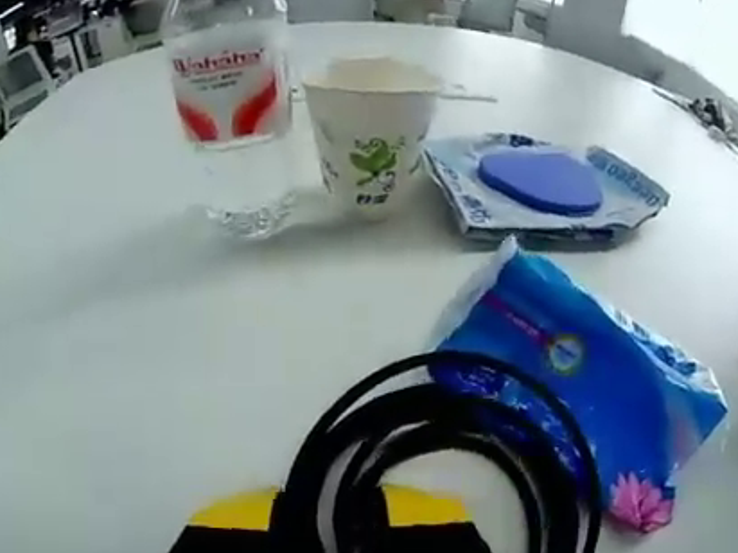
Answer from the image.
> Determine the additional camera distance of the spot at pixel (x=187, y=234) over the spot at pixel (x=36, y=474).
10.6cm
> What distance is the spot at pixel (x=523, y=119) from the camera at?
36.8cm
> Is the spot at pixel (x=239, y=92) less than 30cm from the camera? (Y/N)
Y
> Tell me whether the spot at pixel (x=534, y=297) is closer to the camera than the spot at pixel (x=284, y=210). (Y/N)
Y
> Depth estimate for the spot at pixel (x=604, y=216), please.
23.7cm
